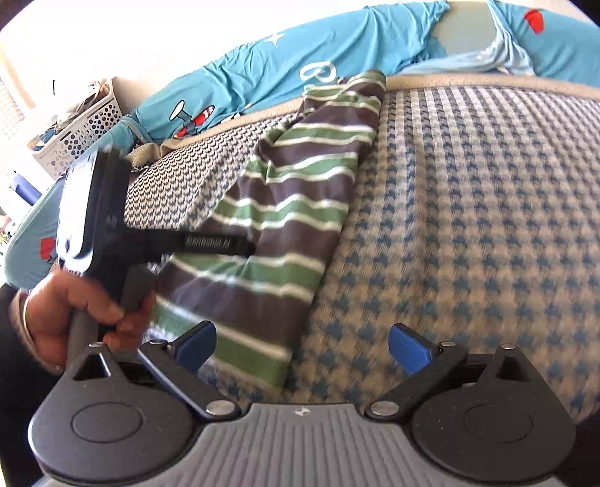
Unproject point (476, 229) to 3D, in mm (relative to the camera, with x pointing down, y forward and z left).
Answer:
(-27, 208, -151)

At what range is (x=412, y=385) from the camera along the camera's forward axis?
0.066 m

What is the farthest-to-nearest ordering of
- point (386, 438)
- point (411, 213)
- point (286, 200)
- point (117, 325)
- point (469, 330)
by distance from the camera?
point (286, 200) → point (411, 213) → point (117, 325) → point (469, 330) → point (386, 438)

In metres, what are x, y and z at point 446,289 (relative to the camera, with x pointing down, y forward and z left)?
(0.021, 0.186, -0.106)

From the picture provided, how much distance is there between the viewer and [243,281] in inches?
10.12

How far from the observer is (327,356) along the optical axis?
191 mm

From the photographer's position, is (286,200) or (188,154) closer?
(286,200)

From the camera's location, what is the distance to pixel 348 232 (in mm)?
262

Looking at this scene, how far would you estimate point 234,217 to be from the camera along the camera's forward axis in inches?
13.04

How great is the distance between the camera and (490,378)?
0.060 metres

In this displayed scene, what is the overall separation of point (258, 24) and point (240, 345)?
694mm

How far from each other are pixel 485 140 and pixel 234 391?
0.382 m

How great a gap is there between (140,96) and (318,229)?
2.880 ft

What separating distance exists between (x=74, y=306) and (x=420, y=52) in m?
0.613

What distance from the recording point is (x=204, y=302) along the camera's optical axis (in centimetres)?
25.8

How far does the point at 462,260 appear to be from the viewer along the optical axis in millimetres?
195

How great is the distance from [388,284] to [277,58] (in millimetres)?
532

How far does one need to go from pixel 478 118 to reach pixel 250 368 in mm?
409

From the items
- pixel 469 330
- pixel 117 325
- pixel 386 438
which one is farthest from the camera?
pixel 117 325

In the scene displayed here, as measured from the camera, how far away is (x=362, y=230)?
258 millimetres

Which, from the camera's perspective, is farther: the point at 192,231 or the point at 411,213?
the point at 411,213

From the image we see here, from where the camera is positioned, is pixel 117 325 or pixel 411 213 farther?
pixel 411 213

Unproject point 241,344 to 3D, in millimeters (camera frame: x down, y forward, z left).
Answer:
(68, 216, 48)
